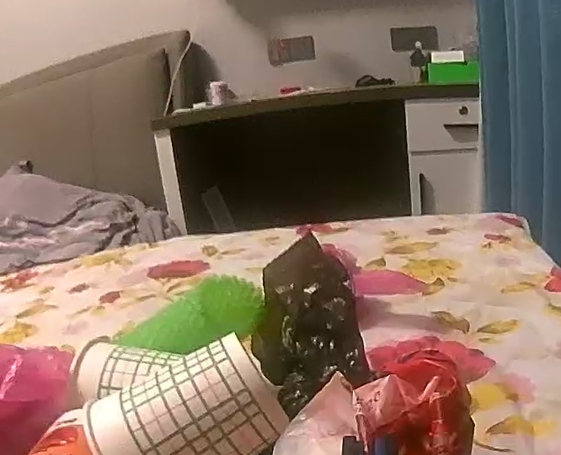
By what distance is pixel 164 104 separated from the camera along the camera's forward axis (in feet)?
5.839

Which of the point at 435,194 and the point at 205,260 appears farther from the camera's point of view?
the point at 435,194

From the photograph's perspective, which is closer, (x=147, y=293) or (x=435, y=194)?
(x=147, y=293)

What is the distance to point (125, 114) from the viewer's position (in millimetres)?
1784

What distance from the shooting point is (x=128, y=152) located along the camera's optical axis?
177.8cm

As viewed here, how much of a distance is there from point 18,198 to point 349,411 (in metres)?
1.819

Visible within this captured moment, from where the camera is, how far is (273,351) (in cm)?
27.3

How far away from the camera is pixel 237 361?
21.0 centimetres

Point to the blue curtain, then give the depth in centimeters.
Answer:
[539, 73], 86.5 centimeters

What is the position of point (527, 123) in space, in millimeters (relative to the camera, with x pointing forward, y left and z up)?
(964, -488, 230)

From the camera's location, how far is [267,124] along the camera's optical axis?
1.682 meters

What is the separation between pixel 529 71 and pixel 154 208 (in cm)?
124.1

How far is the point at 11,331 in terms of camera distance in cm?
50.5

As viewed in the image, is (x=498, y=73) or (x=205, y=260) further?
(x=498, y=73)

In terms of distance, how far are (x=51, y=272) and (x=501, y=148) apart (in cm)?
101.9

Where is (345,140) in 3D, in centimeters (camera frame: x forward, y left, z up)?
(156.2, -19.1, 26.8)

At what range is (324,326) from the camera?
0.872ft

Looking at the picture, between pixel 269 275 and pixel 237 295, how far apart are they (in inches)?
0.83

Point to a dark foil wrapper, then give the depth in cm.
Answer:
(312, 309), 27.0 cm
